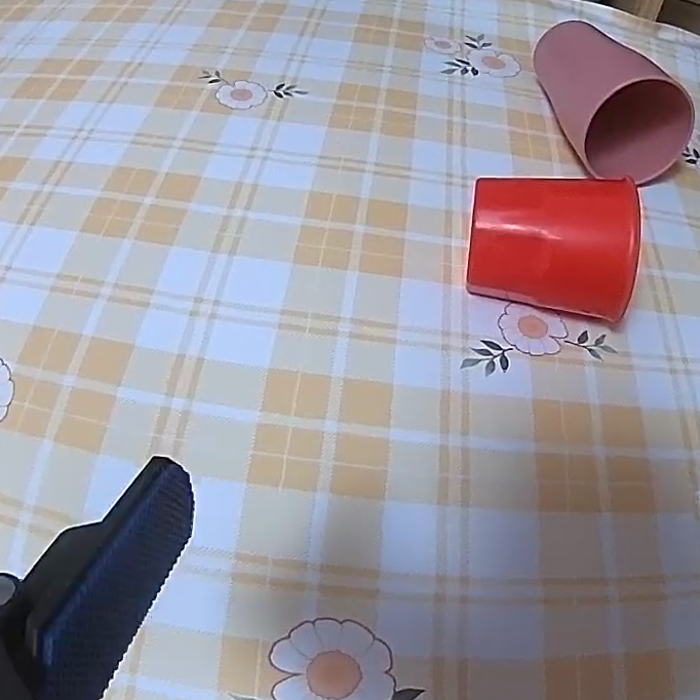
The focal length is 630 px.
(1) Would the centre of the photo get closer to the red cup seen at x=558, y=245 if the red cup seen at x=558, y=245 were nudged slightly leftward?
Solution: yes
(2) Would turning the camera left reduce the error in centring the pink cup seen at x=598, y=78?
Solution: no
